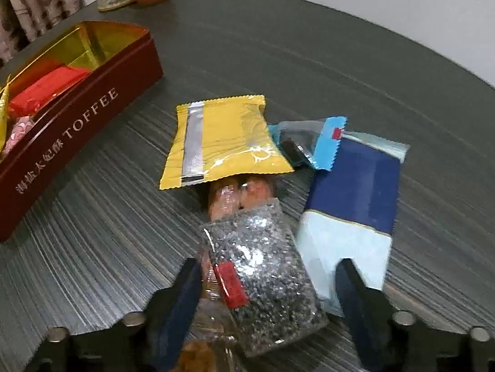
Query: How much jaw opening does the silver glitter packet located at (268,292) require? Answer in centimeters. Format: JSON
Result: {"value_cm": 3.6}
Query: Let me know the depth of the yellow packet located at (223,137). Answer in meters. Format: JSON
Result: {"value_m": 0.175}
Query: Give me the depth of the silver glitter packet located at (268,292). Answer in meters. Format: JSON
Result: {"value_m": 0.108}
